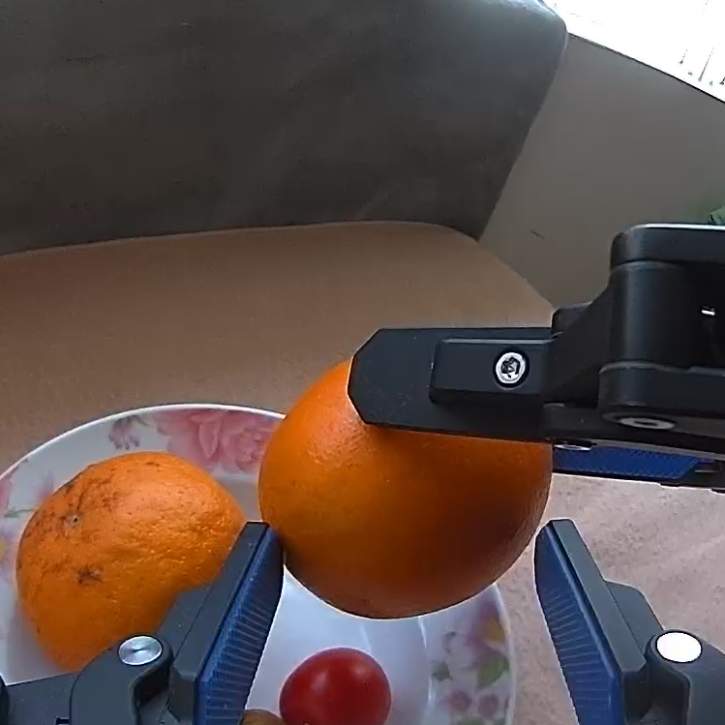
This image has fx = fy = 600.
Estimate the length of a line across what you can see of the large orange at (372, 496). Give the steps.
Actual span ~ 5.7 cm
Opposite edges: (266, 451), (515, 558)
Span in pixels = sqrt((515 - 266)**2 + (558 - 451)**2) = 271 px
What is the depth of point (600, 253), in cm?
58.8
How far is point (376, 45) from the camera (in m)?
0.30
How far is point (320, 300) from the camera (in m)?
0.33
